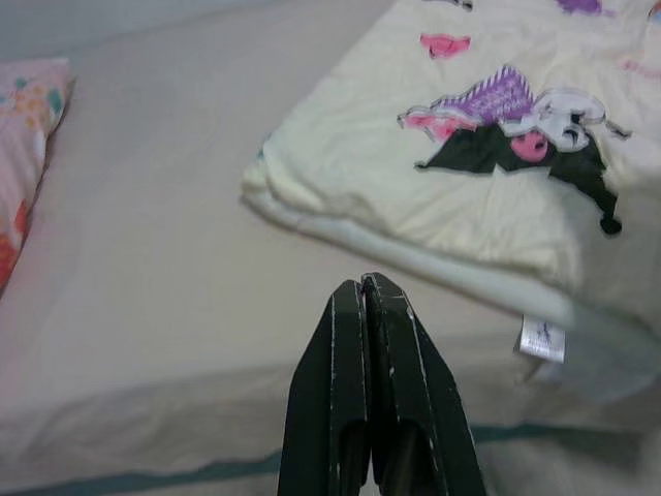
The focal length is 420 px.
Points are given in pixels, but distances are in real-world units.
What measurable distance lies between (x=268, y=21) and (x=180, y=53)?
189 mm

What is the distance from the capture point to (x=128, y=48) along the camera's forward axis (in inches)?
35.30

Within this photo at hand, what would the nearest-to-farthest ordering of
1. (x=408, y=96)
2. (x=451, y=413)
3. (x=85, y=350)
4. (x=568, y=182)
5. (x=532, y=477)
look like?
(x=451, y=413)
(x=568, y=182)
(x=85, y=350)
(x=408, y=96)
(x=532, y=477)

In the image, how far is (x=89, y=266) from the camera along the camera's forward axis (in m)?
0.536

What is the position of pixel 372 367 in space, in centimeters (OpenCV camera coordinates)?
(0.6, 2.1, 7.9)

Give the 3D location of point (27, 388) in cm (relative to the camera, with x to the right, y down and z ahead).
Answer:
(-33.7, 14.6, 46.0)

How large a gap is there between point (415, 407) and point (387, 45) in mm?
632

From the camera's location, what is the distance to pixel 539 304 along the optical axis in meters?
0.387

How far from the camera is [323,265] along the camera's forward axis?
0.460m

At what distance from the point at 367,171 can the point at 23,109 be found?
615 millimetres

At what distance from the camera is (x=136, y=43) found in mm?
904

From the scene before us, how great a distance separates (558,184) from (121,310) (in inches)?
19.14

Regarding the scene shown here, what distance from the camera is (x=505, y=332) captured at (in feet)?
1.310

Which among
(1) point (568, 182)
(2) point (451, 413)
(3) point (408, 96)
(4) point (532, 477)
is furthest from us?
(4) point (532, 477)

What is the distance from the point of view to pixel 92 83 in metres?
0.834

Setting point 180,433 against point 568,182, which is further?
point 180,433

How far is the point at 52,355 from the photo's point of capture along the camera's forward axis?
473mm

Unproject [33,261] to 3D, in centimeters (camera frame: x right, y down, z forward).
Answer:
(-40.8, 1.2, 56.6)

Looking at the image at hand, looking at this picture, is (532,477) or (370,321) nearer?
(370,321)

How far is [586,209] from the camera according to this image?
39.2cm

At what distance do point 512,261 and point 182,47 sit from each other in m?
0.795

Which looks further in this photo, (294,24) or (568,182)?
(294,24)

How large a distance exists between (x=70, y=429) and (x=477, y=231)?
470mm
